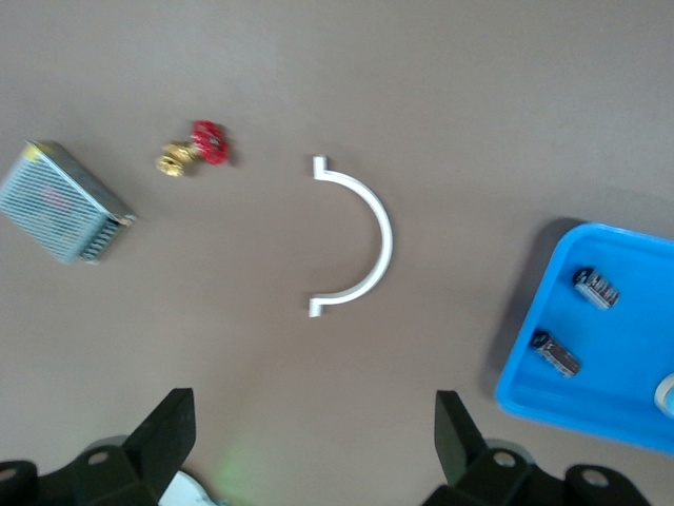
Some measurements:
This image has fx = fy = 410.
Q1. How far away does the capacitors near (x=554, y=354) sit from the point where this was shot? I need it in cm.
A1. 50.2cm

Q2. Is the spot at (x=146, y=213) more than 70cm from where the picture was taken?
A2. No

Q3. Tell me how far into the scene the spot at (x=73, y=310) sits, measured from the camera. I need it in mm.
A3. 574mm

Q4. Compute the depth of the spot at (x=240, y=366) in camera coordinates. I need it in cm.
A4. 57.9cm

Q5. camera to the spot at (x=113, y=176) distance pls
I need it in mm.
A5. 508mm

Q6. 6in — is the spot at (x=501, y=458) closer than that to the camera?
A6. Yes

